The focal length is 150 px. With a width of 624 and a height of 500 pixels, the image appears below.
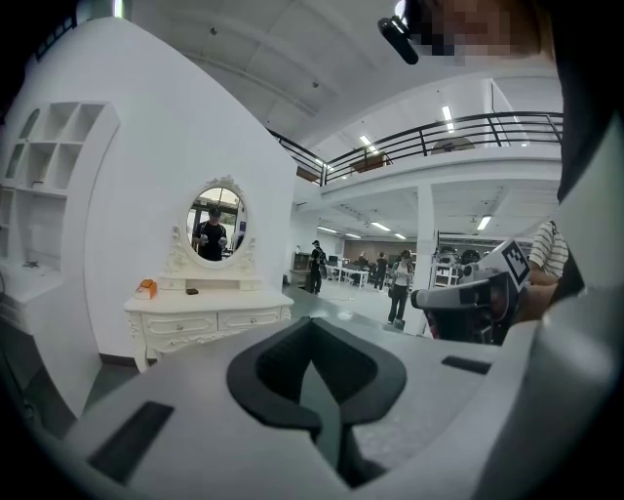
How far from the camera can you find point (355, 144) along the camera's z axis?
16.919ft

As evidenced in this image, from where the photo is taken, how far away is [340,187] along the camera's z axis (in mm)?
3233

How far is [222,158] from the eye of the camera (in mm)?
955

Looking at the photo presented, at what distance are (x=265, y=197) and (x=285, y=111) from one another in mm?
5140

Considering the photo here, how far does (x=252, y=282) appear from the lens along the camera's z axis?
106.5 centimetres

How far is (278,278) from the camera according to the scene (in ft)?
4.442

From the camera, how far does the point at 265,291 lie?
1.074 metres

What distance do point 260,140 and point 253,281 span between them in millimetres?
1260

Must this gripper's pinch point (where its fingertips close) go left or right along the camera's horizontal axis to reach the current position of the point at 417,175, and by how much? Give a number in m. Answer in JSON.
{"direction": "right", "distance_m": 1.775}

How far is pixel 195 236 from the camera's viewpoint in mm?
906

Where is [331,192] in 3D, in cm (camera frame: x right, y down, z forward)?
(52.2, -134.2, 354.3)

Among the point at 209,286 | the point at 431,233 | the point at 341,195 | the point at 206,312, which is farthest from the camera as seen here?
the point at 341,195

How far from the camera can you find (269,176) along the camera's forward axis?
1.241 metres

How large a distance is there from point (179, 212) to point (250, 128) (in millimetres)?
946

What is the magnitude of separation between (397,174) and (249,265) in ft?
9.054

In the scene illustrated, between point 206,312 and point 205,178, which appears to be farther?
point 205,178

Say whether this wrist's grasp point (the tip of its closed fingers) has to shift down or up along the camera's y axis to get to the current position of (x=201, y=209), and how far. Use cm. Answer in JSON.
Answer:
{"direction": "up", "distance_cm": 32.5}

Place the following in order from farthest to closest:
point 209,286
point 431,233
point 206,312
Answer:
point 431,233 > point 209,286 > point 206,312

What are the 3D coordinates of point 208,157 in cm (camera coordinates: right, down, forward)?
(-78.4, -67.5, 88.4)

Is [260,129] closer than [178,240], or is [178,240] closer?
[178,240]

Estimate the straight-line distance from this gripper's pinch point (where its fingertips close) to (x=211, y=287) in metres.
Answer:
1.064

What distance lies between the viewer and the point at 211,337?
0.646 meters

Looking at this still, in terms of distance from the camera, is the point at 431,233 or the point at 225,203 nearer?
the point at 225,203

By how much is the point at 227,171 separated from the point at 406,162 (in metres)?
2.677

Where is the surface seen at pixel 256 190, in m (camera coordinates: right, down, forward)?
(-0.463, -0.474, 1.172)

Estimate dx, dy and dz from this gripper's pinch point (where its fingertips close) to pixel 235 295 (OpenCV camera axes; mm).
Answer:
(-509, 273, 775)

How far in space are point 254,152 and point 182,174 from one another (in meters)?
0.623
